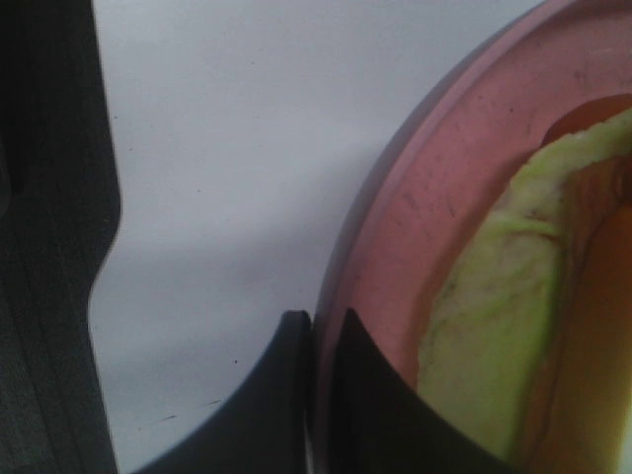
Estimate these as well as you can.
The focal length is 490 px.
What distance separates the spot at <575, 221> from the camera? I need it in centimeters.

14.0 centimeters

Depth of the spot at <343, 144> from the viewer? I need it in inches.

11.0 inches

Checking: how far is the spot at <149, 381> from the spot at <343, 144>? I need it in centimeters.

16.5 centimeters

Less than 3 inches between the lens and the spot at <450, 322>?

no

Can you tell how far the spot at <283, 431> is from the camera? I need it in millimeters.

69 millimeters

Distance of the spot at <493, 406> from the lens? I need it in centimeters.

13.9 centimeters

